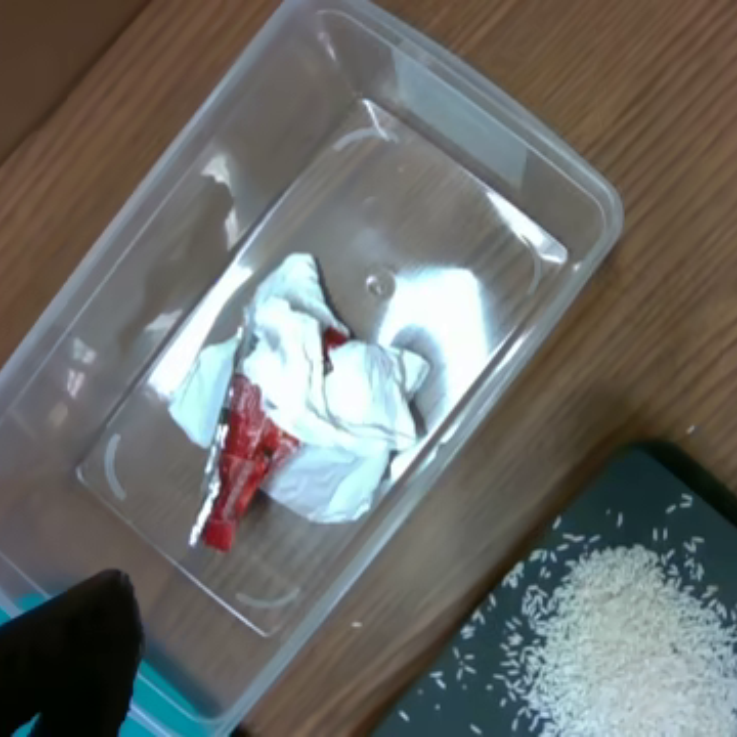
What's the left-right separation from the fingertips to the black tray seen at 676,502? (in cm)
12.3 centimetres right

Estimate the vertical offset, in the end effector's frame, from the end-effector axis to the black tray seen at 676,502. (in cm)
15.2 centimetres down

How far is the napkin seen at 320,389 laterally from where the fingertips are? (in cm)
7.3 centimetres left

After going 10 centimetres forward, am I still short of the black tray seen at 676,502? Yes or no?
Yes

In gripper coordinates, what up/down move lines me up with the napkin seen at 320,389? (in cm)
8.8 centimetres down

